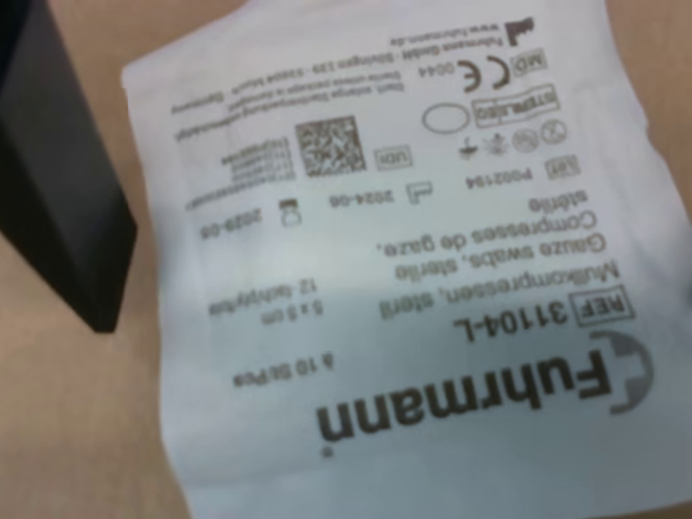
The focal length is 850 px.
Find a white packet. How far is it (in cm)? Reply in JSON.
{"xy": [442, 331], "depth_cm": 10.6}
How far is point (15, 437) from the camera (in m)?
0.123
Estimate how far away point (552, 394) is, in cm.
10.5
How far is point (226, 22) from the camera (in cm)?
12.6
